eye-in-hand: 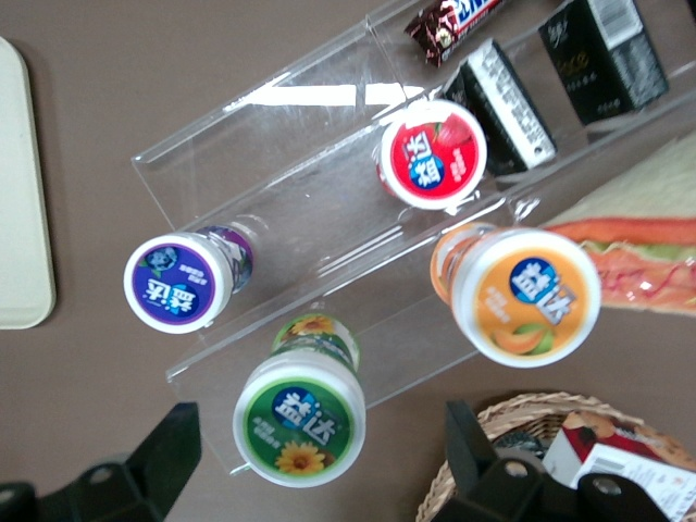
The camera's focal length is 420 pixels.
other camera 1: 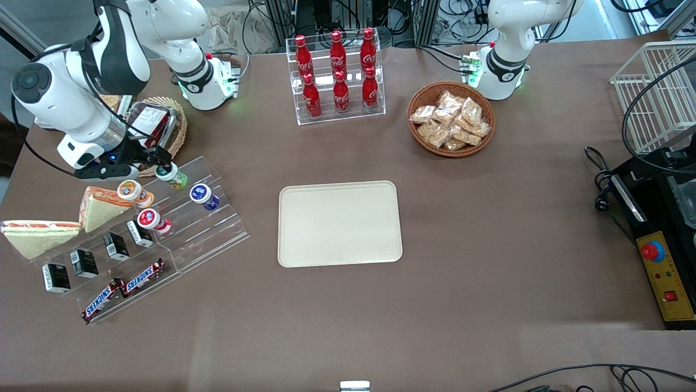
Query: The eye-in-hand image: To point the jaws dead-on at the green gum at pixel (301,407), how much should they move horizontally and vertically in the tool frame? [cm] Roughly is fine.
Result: left: 1; down: 1
